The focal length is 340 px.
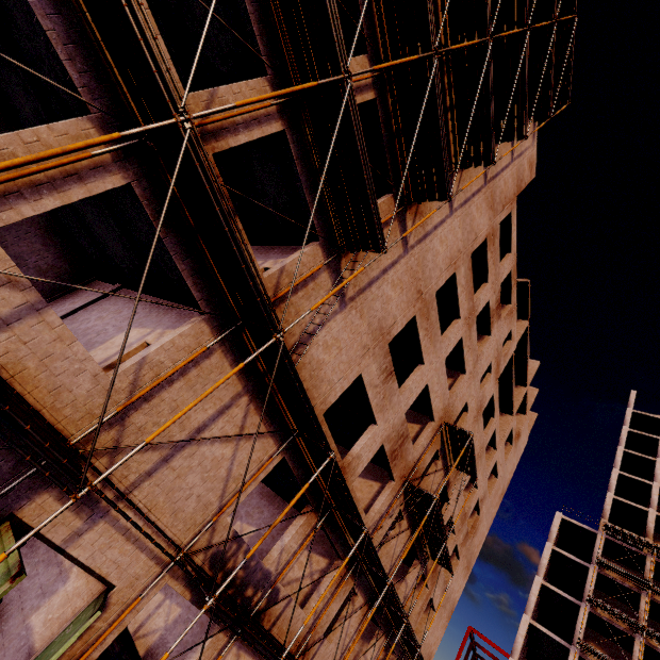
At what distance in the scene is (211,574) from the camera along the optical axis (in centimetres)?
909

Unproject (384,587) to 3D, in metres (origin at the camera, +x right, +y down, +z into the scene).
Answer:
(2.33, 10.89, 14.44)

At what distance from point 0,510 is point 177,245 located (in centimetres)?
544

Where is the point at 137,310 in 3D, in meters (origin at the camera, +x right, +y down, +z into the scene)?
(-5.99, -0.61, 10.64)

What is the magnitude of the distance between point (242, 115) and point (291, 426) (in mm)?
8168

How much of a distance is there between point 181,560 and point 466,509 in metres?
23.8

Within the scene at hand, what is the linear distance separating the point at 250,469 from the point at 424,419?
1215 cm

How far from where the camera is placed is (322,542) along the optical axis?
15117 mm

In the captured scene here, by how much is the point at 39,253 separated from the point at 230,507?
13.7 metres

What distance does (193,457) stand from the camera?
26.5 ft

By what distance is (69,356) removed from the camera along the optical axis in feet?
19.6

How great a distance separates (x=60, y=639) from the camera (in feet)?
20.8

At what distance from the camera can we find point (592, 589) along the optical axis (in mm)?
33917

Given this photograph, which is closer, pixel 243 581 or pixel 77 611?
pixel 77 611

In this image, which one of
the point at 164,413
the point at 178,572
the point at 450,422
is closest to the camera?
the point at 164,413

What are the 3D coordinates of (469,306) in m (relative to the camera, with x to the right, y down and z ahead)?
(7.77, -1.31, 18.85)

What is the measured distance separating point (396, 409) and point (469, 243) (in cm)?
931

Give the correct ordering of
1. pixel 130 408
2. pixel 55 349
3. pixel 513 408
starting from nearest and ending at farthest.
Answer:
pixel 55 349, pixel 130 408, pixel 513 408

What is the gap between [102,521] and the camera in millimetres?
6865

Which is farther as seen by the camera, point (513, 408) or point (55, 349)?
point (513, 408)

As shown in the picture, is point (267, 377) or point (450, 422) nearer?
point (267, 377)

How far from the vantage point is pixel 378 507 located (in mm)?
15283

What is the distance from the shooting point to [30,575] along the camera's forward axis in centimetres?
859
